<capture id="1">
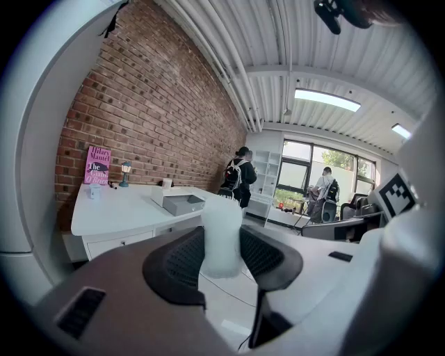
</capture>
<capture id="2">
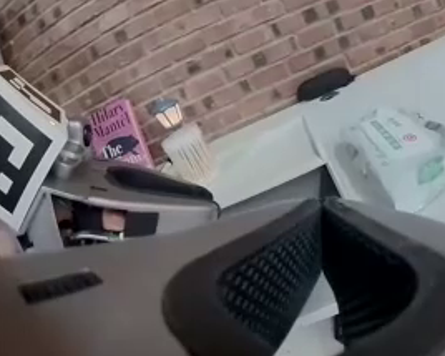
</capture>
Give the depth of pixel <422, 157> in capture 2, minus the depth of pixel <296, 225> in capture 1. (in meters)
-2.19 m
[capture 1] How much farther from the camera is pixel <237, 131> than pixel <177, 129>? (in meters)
Roughly 1.43 m
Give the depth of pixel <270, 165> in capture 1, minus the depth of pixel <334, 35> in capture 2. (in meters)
2.05 m
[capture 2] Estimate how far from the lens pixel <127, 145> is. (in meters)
Roughly 0.79 m
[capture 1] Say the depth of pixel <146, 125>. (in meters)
Roughly 0.73 m
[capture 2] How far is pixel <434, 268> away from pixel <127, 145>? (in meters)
Roughly 0.82 m
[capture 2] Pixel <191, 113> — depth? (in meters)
Roughly 0.78 m
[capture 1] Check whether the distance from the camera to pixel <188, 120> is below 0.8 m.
No
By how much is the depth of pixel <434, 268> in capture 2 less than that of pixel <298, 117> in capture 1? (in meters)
2.21 m
